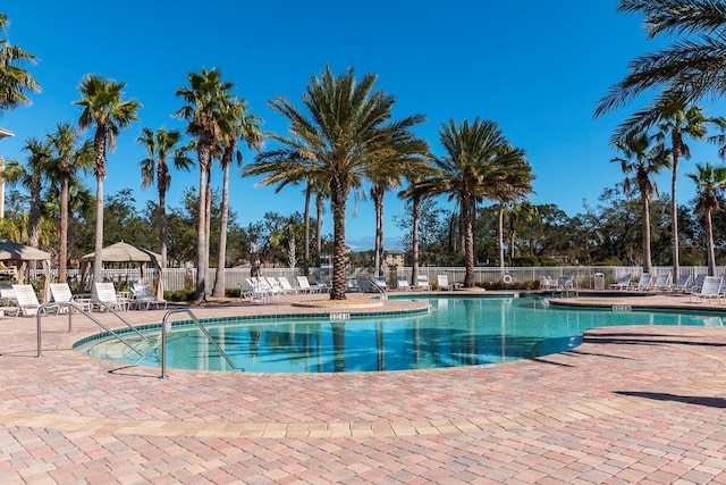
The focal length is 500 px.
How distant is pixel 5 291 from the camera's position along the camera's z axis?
1480cm

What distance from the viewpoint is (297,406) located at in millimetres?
4996

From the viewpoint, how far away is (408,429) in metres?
4.23

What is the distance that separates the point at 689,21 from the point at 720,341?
19.8ft

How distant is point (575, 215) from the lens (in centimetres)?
5453

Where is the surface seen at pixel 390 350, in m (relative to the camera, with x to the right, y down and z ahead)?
(0.56, 2.16, 10.04)

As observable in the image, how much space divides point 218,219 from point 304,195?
16.4 metres

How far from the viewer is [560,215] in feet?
186

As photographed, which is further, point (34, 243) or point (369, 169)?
point (34, 243)

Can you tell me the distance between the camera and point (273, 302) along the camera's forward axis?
64.7 feet

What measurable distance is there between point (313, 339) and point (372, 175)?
27.9ft

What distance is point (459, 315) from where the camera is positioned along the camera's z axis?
54.5 ft

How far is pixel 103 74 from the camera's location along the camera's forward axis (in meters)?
17.0

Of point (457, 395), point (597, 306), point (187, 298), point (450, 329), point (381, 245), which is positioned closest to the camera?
point (457, 395)

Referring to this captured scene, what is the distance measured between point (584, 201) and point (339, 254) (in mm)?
42533

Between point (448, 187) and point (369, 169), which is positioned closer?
point (369, 169)

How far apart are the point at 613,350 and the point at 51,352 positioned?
907 cm

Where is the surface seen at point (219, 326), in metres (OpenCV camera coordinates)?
(-3.94, 2.31, 13.76)

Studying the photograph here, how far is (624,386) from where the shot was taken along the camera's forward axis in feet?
18.7

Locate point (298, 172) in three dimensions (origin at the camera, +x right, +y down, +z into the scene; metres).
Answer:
(-2.30, -2.52, 17.94)

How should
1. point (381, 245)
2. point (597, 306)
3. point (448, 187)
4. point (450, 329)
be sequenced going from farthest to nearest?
1. point (381, 245)
2. point (448, 187)
3. point (597, 306)
4. point (450, 329)

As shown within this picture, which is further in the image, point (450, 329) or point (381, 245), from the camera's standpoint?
point (381, 245)

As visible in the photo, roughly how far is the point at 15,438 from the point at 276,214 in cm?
5553
